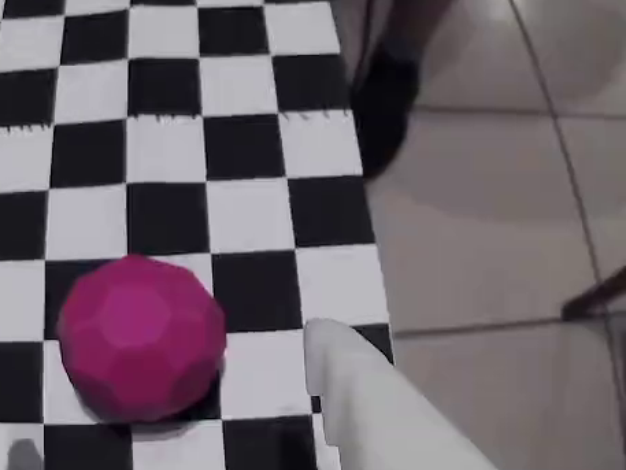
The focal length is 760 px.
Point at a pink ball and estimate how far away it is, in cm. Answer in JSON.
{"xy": [143, 335], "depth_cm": 13.5}
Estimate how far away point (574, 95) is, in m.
0.927
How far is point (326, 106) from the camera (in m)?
0.200
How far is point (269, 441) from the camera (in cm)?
15.7
